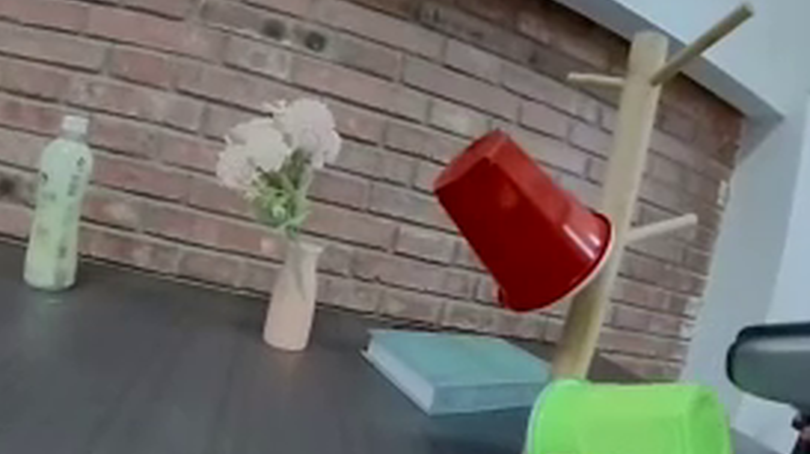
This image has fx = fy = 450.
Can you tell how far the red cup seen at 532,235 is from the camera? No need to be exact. 21cm
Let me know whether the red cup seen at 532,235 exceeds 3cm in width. Yes
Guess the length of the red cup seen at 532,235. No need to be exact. 9cm
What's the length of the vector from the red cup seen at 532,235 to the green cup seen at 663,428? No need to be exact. 10cm
